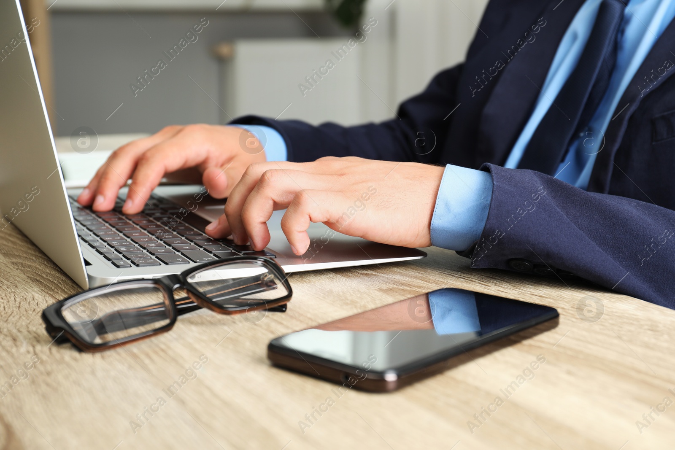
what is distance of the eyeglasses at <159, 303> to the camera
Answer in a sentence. I'd estimate 44.0 cm.
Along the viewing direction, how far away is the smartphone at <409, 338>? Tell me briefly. Somewhere near 40.9 cm.
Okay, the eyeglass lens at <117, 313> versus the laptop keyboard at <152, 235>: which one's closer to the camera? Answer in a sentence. The eyeglass lens is nearer the lens.
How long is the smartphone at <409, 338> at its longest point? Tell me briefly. Roughly 13.9 cm at its longest.
